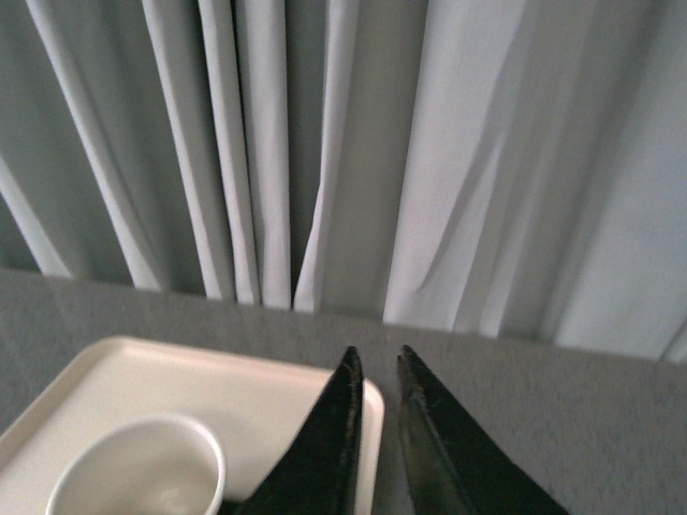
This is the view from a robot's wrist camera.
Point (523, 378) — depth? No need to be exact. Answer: Around 43 centimeters.
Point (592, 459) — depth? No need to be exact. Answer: Around 35 centimeters.
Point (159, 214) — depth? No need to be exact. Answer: Around 50 centimeters.
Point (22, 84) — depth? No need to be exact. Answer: Around 44 centimeters.
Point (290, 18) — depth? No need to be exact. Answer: Around 34 centimeters.
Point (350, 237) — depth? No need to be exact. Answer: Around 45 centimeters.
